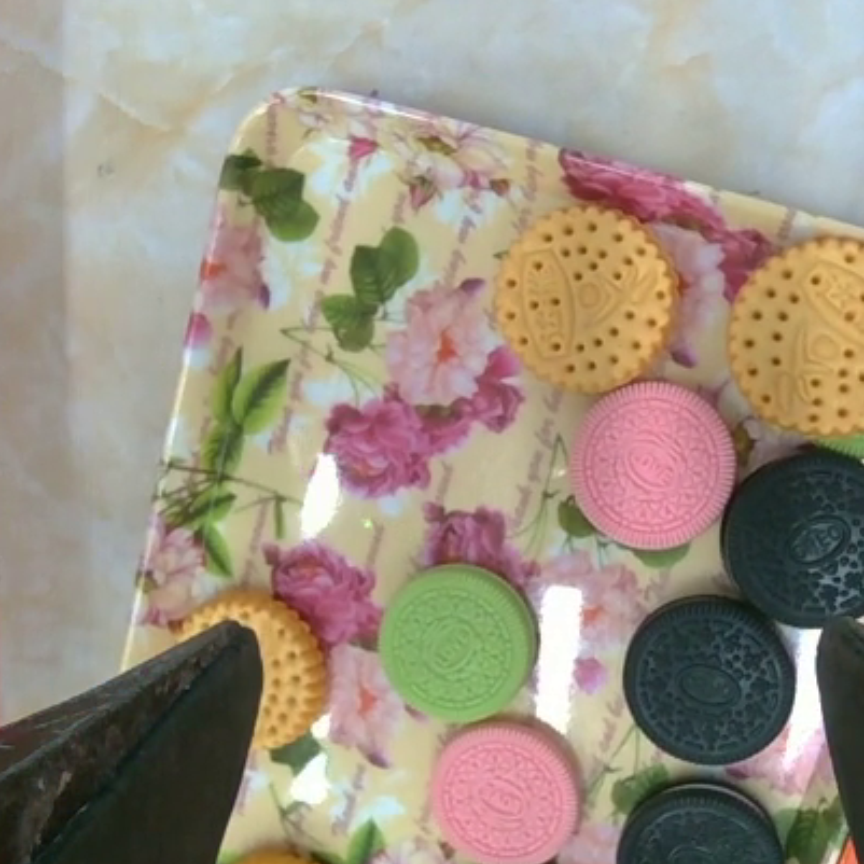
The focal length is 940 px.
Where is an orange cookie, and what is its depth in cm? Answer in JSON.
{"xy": [832, 311], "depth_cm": 22.4}
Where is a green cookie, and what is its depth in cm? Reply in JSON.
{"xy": [457, 634], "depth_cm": 26.2}
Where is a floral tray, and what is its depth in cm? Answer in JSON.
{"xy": [369, 438], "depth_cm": 27.0}
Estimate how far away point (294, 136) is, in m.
0.259
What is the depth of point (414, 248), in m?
0.261
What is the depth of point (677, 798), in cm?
25.5
